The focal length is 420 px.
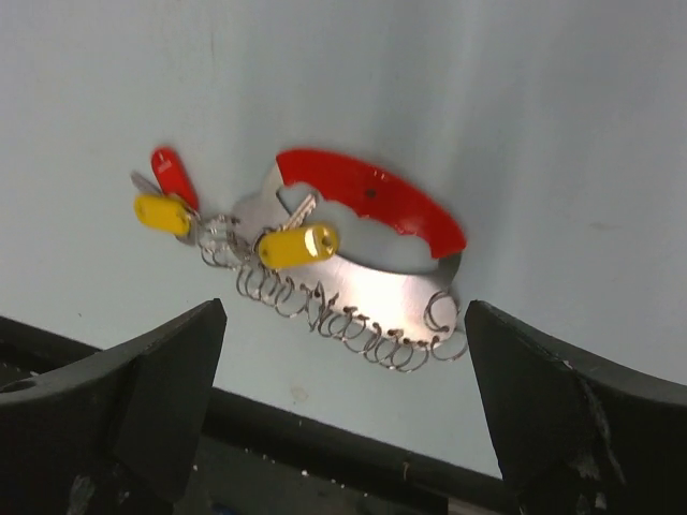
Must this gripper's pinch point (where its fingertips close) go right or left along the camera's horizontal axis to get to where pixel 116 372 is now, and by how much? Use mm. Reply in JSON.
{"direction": "left", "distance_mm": 45}

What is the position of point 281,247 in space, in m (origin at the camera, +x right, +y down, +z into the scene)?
(-0.040, -0.008, 0.254)

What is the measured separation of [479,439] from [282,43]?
0.847ft

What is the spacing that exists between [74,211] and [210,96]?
0.136 meters

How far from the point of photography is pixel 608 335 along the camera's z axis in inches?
8.70

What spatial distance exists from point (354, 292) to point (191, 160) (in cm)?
13.1

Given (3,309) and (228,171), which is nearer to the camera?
(228,171)

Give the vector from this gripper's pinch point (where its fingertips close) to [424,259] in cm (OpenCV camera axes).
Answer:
(4.4, -1.8, 8.8)

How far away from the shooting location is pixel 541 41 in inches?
7.86

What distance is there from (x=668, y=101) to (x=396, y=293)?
0.528 ft

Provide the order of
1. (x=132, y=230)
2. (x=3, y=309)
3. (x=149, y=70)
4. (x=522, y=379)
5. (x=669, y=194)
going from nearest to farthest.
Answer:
(x=522, y=379) → (x=669, y=194) → (x=149, y=70) → (x=132, y=230) → (x=3, y=309)

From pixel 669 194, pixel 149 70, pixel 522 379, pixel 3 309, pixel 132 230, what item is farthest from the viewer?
pixel 3 309

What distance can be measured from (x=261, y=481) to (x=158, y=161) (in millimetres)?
231

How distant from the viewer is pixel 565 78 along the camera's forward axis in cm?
20.1

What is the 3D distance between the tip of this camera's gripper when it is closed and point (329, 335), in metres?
0.119

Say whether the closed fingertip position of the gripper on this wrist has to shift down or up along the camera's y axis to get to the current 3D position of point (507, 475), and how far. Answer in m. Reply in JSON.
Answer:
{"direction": "down", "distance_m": 0.041}

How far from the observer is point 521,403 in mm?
103

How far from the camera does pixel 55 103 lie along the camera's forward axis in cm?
27.8

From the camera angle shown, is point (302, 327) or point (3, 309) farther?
point (3, 309)

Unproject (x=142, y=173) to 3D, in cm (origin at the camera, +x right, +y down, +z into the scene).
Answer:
(-13.5, -5.7, 27.3)

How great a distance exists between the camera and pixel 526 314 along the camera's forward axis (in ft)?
0.754

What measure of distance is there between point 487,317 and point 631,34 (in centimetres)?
16.1

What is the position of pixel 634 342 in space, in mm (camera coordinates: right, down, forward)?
(151, 43, 218)

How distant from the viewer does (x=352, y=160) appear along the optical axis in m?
0.234

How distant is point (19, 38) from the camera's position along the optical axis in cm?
27.3

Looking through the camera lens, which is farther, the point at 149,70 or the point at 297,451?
the point at 297,451

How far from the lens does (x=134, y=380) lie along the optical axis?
8.7cm
